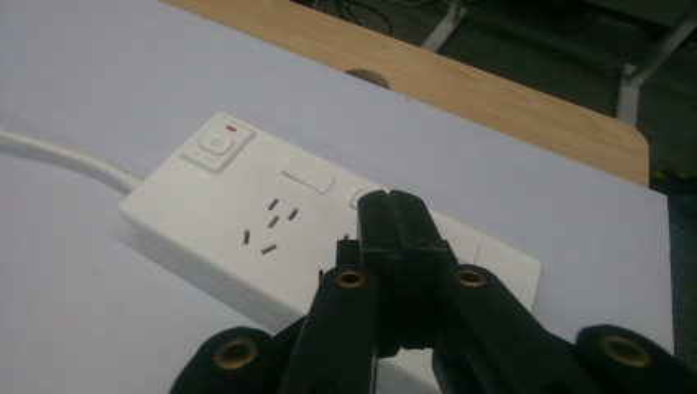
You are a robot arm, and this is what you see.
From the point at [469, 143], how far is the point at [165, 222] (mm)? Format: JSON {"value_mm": 206}
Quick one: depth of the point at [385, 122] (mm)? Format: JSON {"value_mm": 266}
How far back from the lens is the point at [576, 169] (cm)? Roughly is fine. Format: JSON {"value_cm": 26}
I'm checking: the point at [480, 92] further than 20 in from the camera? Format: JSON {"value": false}
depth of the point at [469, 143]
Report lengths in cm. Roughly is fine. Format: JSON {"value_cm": 26}
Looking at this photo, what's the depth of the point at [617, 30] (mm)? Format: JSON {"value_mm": 1653}
